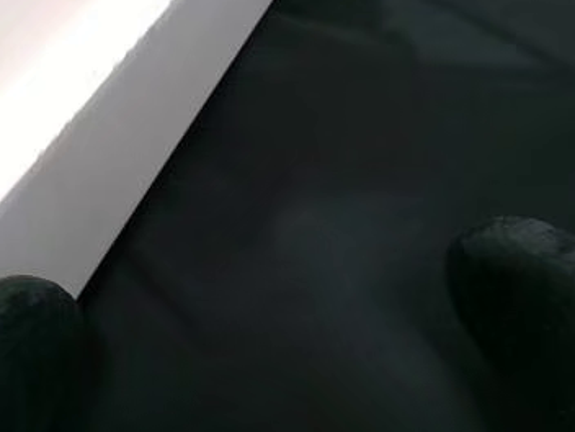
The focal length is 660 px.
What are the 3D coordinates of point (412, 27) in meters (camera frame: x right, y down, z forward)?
(0.034, -0.052, 0.188)

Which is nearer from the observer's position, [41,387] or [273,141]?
[41,387]

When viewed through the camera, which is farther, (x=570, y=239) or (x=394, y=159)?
(x=394, y=159)

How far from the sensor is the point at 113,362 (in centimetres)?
10.3

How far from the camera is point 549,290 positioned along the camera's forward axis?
8.1 cm

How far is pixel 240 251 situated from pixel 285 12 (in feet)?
0.321

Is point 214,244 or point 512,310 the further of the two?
point 214,244

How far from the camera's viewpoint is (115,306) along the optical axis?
11.0 cm

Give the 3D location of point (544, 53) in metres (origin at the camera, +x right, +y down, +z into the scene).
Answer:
(0.066, -0.042, 0.180)

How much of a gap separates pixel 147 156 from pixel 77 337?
0.041 meters

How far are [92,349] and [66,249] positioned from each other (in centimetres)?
1.8

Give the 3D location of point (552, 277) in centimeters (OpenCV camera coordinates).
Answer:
(3.1, 0.7, 8.1)

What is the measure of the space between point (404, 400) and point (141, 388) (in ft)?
0.132

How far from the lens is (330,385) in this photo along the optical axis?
103mm

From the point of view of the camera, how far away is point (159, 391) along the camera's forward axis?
10.1cm

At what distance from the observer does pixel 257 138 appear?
0.145 meters

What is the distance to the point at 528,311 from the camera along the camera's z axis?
8.4cm

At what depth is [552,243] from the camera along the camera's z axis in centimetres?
8.9

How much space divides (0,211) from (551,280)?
0.068 m

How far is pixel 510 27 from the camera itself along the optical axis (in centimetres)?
18.9
